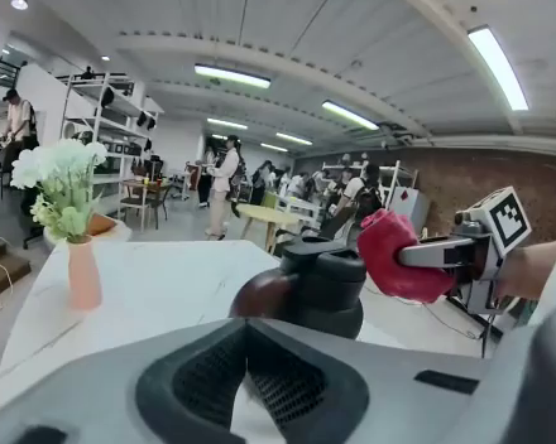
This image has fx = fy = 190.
Q: What distance separates pixel (403, 109) from the kettle at pixel (316, 290)?
A) 926 centimeters B) 431 centimeters C) 632 centimeters
A: B
Q: Say the depth of pixel (403, 109).
A) 305 centimeters B) 551 centimeters
A: A
Q: Roughly how far is pixel (175, 196) from pixel (116, 141) in the actual scene?
A) 396 centimeters B) 201 centimeters C) 282 centimeters
A: C
Q: What is the true 3D distance from pixel (138, 100) to pixel (241, 112)?
A) 686 centimeters B) 277 centimeters C) 1082 centimeters D) 436 centimeters
A: B
